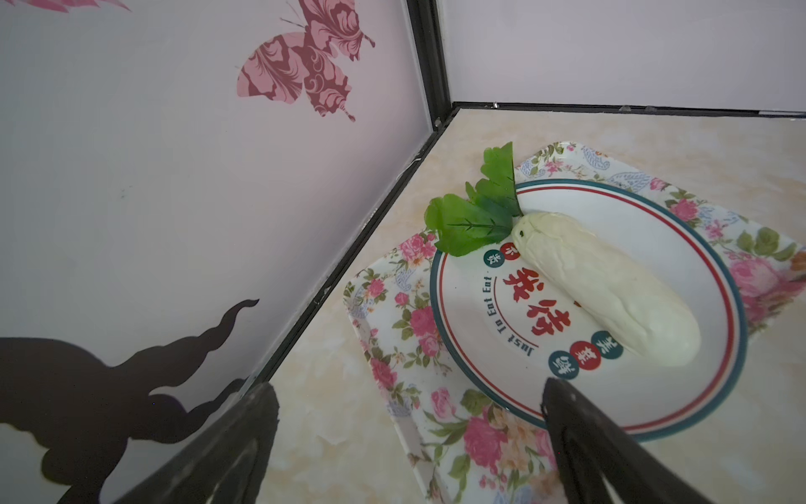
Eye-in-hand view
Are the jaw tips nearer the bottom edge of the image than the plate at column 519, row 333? yep
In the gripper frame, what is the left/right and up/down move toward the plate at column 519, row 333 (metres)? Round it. 0.08m to the right, 0.06m down
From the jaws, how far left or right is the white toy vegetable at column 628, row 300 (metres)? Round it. 0.13m to the right
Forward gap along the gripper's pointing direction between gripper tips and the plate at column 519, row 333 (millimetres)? 97mm
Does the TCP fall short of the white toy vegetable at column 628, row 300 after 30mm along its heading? yep
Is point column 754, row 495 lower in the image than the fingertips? yep
